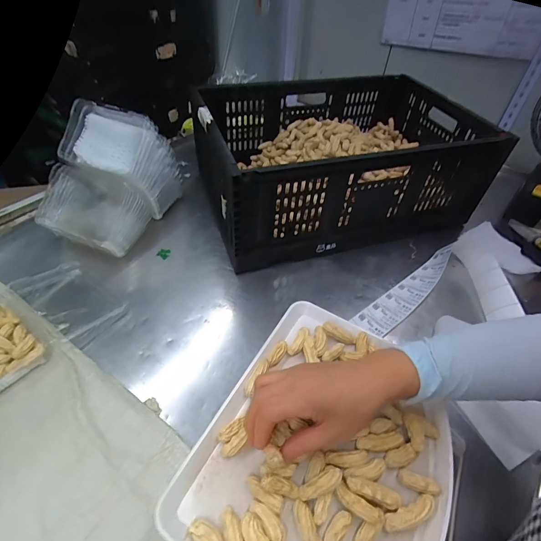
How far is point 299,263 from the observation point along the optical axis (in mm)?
671

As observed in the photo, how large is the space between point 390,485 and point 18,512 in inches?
16.61

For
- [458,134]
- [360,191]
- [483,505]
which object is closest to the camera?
[483,505]

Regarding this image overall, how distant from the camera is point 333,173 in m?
0.562

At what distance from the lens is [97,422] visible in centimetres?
43.8

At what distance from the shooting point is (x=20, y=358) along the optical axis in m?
0.466

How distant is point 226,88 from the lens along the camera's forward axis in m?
0.729

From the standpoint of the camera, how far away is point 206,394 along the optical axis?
19.11 inches

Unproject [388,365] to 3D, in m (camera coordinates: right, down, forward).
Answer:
(0.109, 0.088, 0.299)

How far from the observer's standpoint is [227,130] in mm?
792

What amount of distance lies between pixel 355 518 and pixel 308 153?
679 millimetres

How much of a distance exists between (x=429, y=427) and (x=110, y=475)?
38.5 centimetres

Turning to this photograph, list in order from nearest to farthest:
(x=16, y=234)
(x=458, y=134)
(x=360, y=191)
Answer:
(x=360, y=191)
(x=16, y=234)
(x=458, y=134)

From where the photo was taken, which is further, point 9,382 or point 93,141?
point 93,141

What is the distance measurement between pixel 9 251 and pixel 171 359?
1.417ft

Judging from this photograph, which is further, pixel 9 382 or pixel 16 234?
pixel 16 234

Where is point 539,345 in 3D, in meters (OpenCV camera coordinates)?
(0.263, 0.073, 0.317)

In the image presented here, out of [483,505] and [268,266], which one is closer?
[483,505]

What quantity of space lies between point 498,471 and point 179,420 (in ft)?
1.516

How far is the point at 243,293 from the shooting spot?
618mm

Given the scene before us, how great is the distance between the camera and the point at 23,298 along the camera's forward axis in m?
0.551

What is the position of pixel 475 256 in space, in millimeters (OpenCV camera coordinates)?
(428, -29, 677)

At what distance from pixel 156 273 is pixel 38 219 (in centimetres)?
24.2
